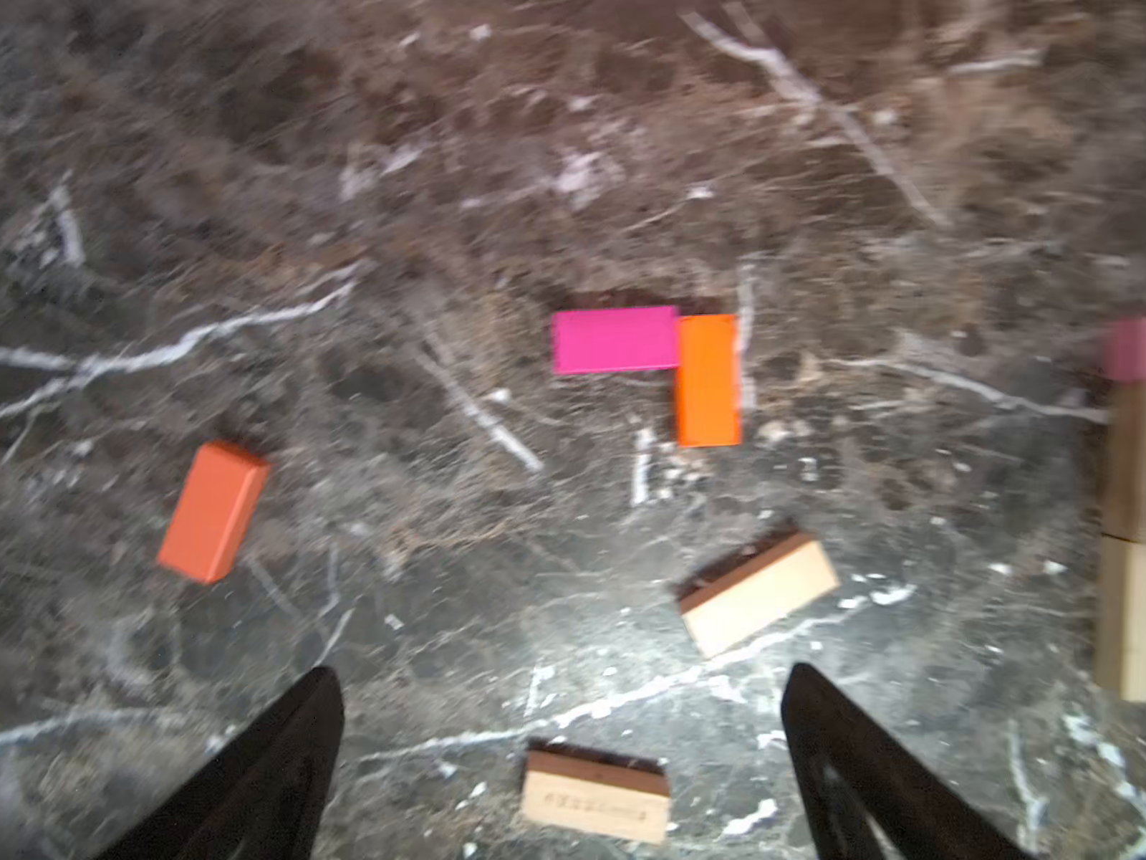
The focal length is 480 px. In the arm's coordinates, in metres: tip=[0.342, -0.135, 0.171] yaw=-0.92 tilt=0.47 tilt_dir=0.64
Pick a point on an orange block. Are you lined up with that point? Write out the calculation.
Orange block: pixel (227, 476)
Going straight down, the gripper lands at: (554, 520)
Offset right in the picture ≈ -0.163 m
Offset up in the picture ≈ 0.024 m
Picture right, in the arm's axes = (cos(yaw), sin(yaw)) = (cos(-0.92), sin(-0.92)) = (0.606, -0.796)
Picture up, in the arm's axes = (-sin(yaw), cos(yaw)) = (0.796, 0.606)
Move = offset right × picture right + offset up × picture up = -0.163 × (0.606, -0.796) + 0.024 × (0.796, 0.606) = (-0.080, 0.144) m
New position = tip + move = (0.342, -0.135) + (-0.080, 0.144) = (0.262, 0.009) m
Distance to move = √((-0.080)² + 0.144²) = 0.165 m
Lined up (within 0.02 m)? 0.165 ≥ 0.02, so no
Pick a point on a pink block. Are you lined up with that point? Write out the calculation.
Pink block: pixel (628, 338)
Going straight down, the gripper lands at: (554, 520)
Offset right in the picture ≈ 0.035 m
Offset up in the picture ≈ 0.086 m
Picture right, in the arm's axes = (cos(yaw), sin(yaw)) = (cos(-0.92), sin(-0.92)) = (0.606, -0.796)
Picture up, in the arm's axes = (-sin(yaw), cos(yaw)) = (0.796, 0.606)
Move = offset right × picture right + offset up × picture up = 0.035 × (0.606, -0.796) + 0.086 × (0.796, 0.606) = (0.090, 0.024) m
New position = tip + move = (0.342, -0.135) + (0.090, 0.024) = (0.432, -0.111) m
Distance to move = √(0.090² + 0.024²) = 0.093 m
Lined up (within 0.02 m)? 0.093 ≥ 0.02, so no
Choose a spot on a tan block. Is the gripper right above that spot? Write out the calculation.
Tan block: pixel (786, 577)
Going straight down, the gripper lands at: (554, 520)
Offset right in the picture ≈ 0.115 m
Offset up in the picture ≈ -0.024 m
Picture right, in the arm's axes = (cos(yaw), sin(yaw)) = (cos(-0.92), sin(-0.92)) = (0.606, -0.796)
Picture up, in the arm's axes = (-sin(yaw), cos(yaw)) = (0.796, 0.606)
Move = offset right × picture right + offset up × picture up = 0.115 × (0.606, -0.796) + (-0.024) × (0.796, 0.606) = (0.051, -0.106) m
New position = tip + move = (0.342, -0.135) + (0.051, -0.106) = (0.393, -0.241) m
Distance to move = √(0.051² + (-0.106)²) = 0.118 m
Lined up (within 0.02 m)? 0.118 ≥ 0.02, so no
